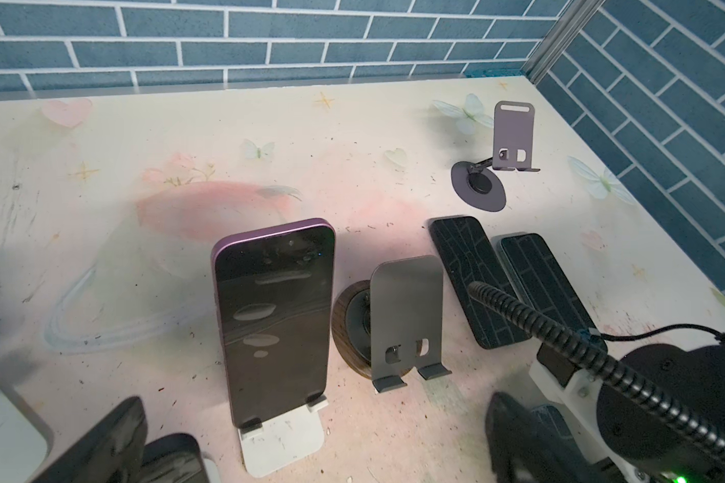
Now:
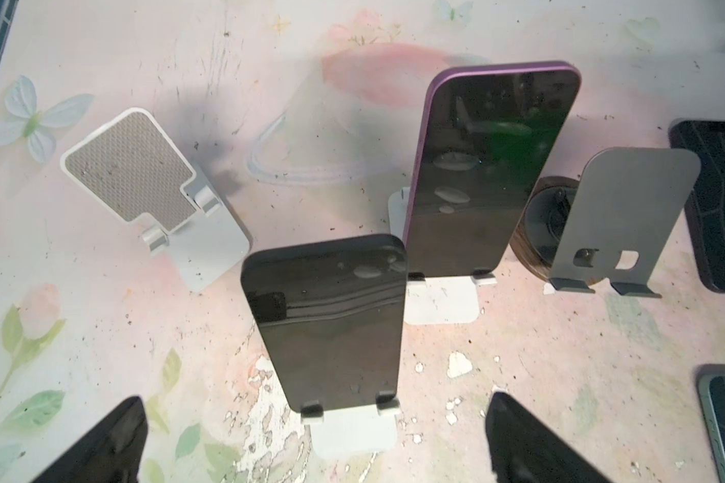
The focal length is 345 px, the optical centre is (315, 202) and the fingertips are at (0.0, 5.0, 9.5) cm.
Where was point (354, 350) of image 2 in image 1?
out of view
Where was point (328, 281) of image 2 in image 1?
out of view
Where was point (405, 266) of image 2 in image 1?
[197, 462]
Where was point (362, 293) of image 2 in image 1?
out of view
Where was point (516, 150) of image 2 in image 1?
[305, 290]
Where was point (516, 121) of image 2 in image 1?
[296, 268]
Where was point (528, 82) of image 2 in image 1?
[294, 239]
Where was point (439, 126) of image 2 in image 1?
[228, 287]
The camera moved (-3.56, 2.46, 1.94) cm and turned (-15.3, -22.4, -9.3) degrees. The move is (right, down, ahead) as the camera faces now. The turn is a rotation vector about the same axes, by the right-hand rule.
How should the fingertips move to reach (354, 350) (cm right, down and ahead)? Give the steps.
Same point in image 1: out of view, so can't triangulate
Estimated depth ≈ 18.6 cm
Right of the camera ≈ 2.1 cm
Down from the camera ≈ 7.4 cm
From the fingertips = (right, down, depth) − fingertips = (2.1, 7.4, 18.6) − (0.0, 5.0, 9.5) = (2.1, 2.4, 9.1) cm
Between the fingers? no
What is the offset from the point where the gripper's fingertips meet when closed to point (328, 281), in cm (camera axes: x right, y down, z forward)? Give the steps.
Same point in image 1: out of view, so can't triangulate
Estimated depth ≈ 14.6 cm
Right of the camera ≈ 0.5 cm
Down from the camera ≈ 3.1 cm
From the fingertips = (right, down, depth) − fingertips = (0.5, 3.1, 14.6) − (0.0, 5.0, 9.5) = (0.5, -1.9, 5.1) cm
Between the fingers? no
